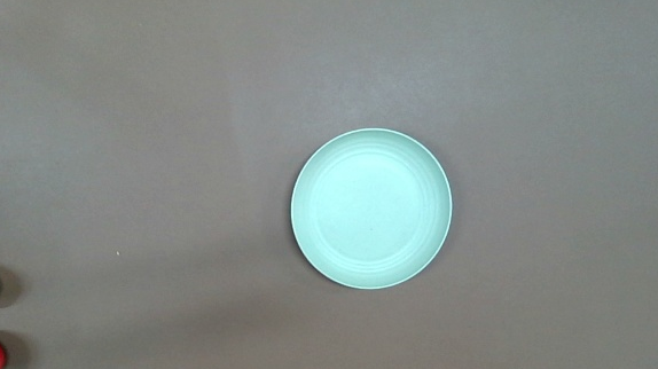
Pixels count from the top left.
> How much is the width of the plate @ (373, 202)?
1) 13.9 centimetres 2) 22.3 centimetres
2) 22.3 centimetres
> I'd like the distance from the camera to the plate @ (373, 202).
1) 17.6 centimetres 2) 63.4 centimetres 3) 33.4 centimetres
2) 63.4 centimetres
